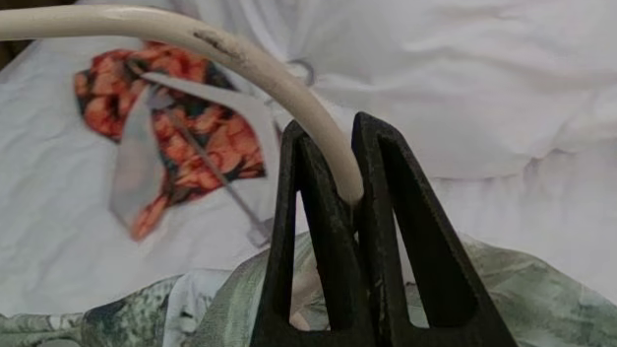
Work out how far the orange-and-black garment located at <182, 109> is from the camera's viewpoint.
approx. 110.2 cm
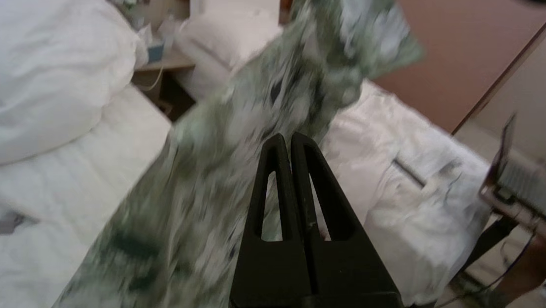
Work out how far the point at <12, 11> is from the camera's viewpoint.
approx. 78.0 cm
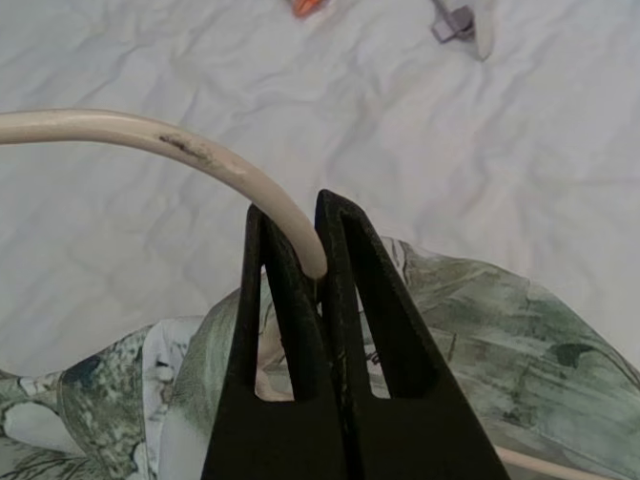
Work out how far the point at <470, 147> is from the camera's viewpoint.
approx. 71.8 cm
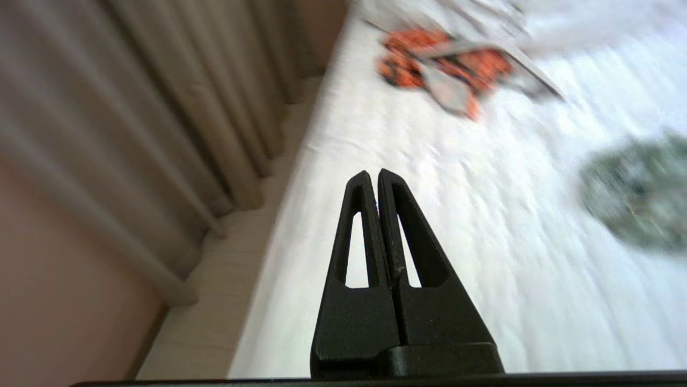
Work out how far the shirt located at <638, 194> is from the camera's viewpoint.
approx. 62.9 cm
